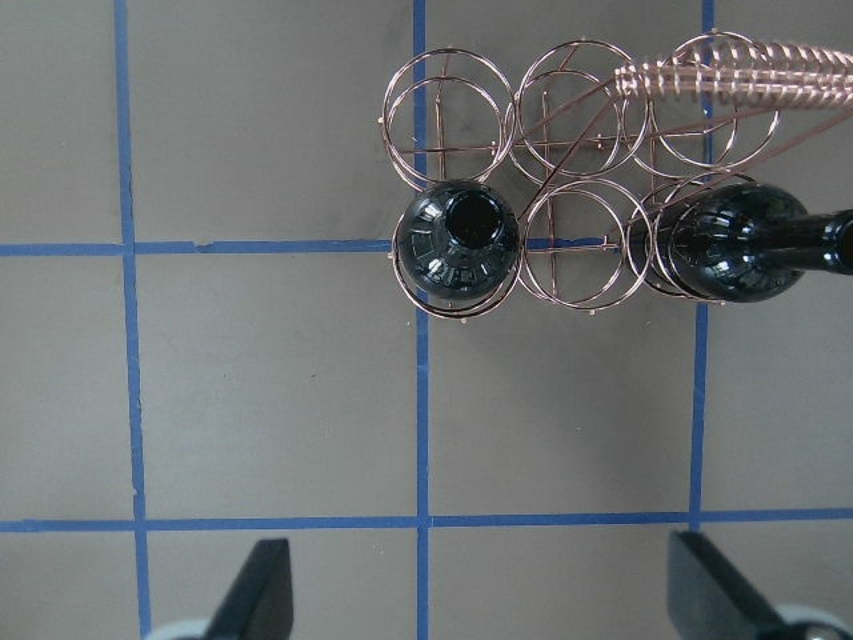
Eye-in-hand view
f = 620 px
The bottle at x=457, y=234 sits 10.4 inches from the camera.
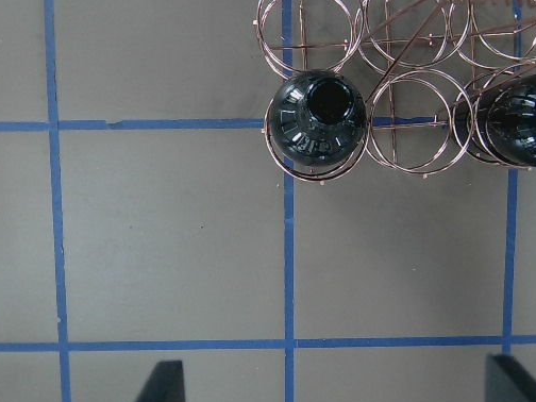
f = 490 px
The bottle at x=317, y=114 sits 10.3 inches from the camera.
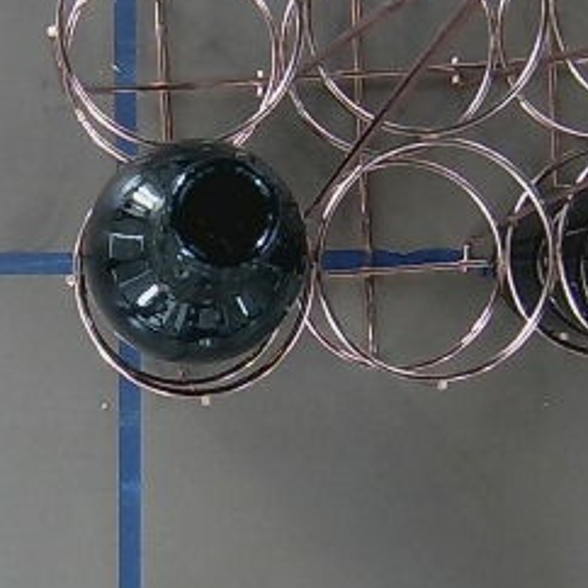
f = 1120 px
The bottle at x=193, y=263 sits 10.3 inches from the camera.
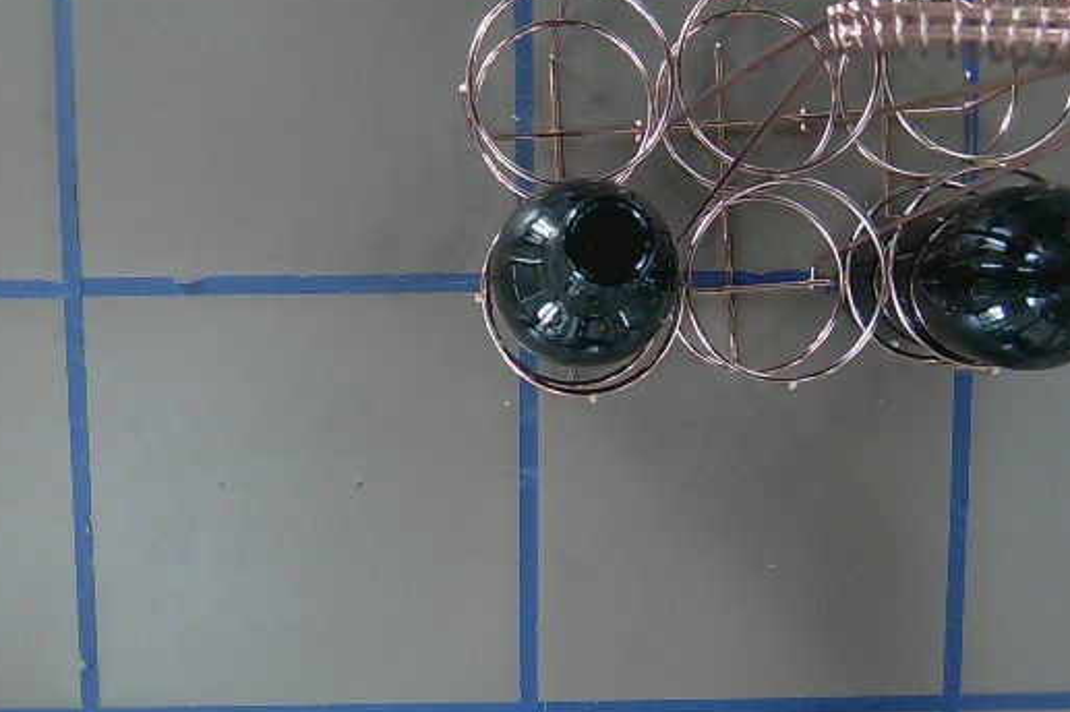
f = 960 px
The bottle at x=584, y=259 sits 10.4 inches from the camera.
